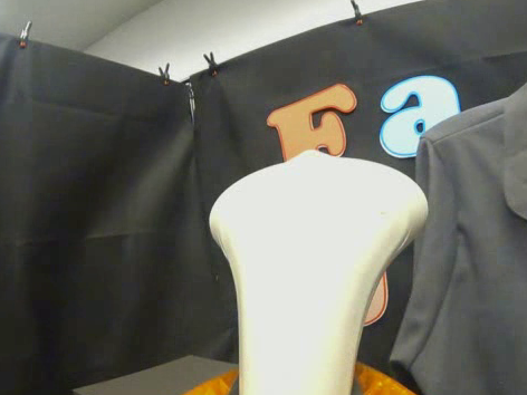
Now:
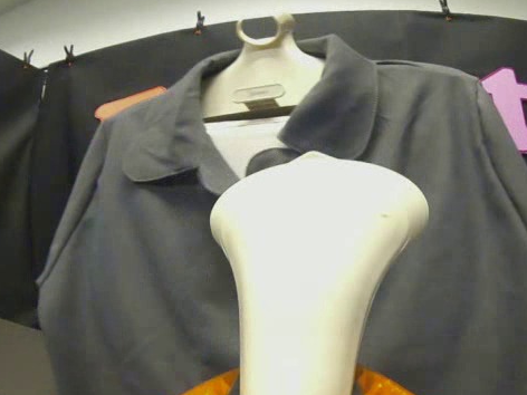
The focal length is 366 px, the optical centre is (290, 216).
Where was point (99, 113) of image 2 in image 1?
[273, 120]
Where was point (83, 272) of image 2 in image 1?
[486, 339]
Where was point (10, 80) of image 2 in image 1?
[154, 99]
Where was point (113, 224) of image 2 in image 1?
[524, 276]
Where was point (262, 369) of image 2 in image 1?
on the gripper
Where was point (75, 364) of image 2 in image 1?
out of view
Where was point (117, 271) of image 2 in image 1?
out of view
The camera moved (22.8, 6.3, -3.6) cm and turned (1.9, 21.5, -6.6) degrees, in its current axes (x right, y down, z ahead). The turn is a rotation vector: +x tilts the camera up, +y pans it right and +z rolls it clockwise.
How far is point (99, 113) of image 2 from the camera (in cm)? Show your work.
Same point in image 1: (273, 120)
Lens distortion: too large to triangulate
Estimated depth: about 112.4 cm
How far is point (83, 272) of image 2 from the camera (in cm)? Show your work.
Same point in image 1: (486, 339)
Lens distortion: too large to triangulate
Estimated depth: about 29.5 cm
